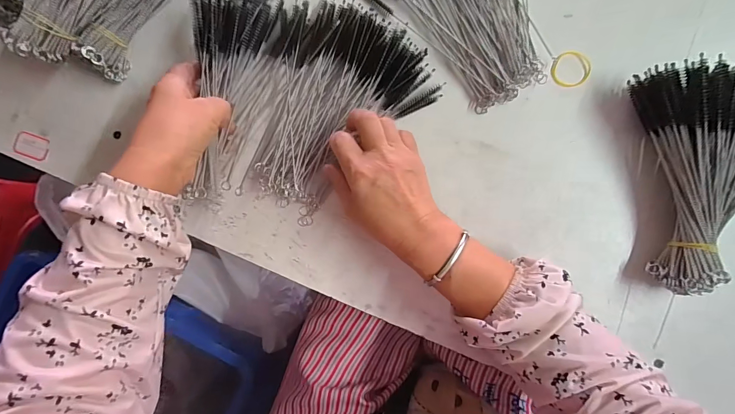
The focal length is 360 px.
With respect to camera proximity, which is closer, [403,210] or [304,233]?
[403,210]

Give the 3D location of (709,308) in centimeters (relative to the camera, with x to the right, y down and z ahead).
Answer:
(35.7, 10.6, 37.5)

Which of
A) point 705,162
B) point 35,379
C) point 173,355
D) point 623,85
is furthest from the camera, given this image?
point 173,355

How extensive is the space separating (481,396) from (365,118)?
1.019ft

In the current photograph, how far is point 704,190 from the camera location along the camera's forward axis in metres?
0.323

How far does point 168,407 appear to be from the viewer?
0.711 metres

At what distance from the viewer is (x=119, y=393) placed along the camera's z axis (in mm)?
263

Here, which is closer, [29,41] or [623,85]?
[29,41]

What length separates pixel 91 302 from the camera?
0.243 meters

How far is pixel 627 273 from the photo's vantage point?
1.171 ft

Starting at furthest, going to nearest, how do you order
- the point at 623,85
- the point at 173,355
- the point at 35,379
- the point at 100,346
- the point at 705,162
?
1. the point at 173,355
2. the point at 623,85
3. the point at 705,162
4. the point at 100,346
5. the point at 35,379

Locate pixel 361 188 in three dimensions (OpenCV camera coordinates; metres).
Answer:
(-0.005, -0.015, 0.303)

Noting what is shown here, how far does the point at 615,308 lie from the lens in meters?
0.351

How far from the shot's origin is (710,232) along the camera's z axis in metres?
0.321

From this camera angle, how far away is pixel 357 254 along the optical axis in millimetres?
366

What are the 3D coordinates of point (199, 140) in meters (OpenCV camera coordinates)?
(-0.133, -0.052, 0.291)

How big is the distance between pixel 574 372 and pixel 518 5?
0.336 meters

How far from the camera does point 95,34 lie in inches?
13.74

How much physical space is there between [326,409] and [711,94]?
470 mm

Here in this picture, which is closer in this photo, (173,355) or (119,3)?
(119,3)

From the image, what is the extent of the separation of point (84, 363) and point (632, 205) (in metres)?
0.478

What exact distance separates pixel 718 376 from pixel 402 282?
0.341 m

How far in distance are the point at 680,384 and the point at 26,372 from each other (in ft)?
1.963
